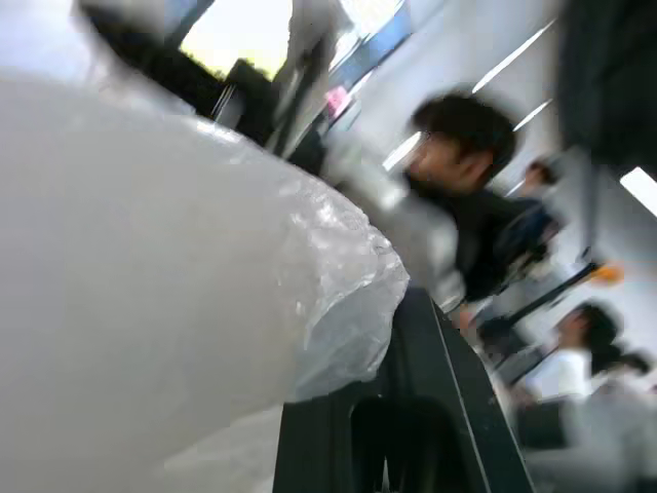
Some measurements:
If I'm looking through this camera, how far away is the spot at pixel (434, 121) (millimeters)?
908 millimeters
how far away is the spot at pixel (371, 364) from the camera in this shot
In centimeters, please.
6.5 centimeters
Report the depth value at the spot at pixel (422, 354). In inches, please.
2.5 inches
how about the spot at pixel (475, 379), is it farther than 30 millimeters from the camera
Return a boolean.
true
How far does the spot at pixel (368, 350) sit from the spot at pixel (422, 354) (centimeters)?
0.9 centimeters
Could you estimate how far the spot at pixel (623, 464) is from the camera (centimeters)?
25.8 centimeters
